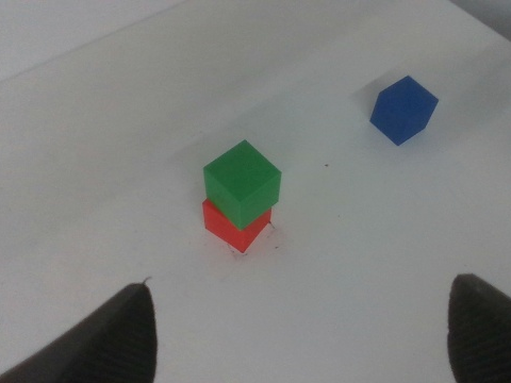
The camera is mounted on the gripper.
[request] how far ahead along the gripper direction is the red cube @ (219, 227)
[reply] 33 centimeters
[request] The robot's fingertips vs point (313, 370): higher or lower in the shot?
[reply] Higher
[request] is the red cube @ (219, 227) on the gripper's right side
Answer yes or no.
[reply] No
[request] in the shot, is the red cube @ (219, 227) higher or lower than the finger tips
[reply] Higher
